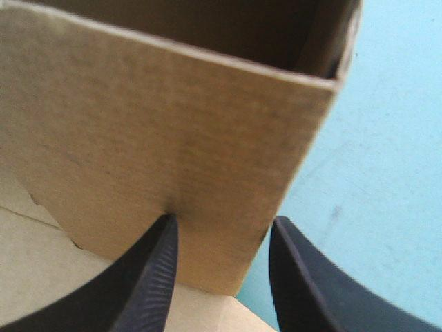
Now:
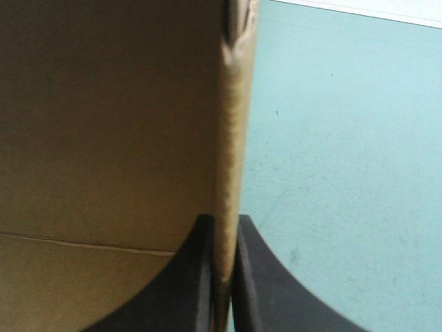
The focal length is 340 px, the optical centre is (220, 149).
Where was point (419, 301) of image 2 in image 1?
out of view
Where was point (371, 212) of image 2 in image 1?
[431, 186]
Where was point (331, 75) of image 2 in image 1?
[432, 19]
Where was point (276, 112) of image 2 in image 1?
[355, 55]
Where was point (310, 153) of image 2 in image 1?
[382, 109]
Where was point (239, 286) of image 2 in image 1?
on the gripper
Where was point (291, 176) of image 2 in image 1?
[353, 131]
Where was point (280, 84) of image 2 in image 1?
[369, 21]
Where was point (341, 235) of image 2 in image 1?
[391, 202]
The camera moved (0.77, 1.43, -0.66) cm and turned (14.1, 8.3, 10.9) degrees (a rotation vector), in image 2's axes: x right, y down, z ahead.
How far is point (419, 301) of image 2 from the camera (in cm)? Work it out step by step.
In image 1: out of view, so can't triangulate
Estimated depth ≈ 22.5 cm
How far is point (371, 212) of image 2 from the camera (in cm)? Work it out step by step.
In image 1: (431, 186)
Lens distortion: small
With the camera's turn undone = (431, 186) rotated by (-14.1, -8.3, -10.9) degrees = (386, 232)
Shift in y = 232 - 212 = 20 px
Pixels from centre = 232 - 149 = 83 px
Depth = (focal length * move down - pixels from centre * move ahead) / shift = (340 * 1.43 - 83 * (-0.66)) / 20 = (486.2 - (-54.78)) / 20 = 540.98 / 20 = 27.0 cm
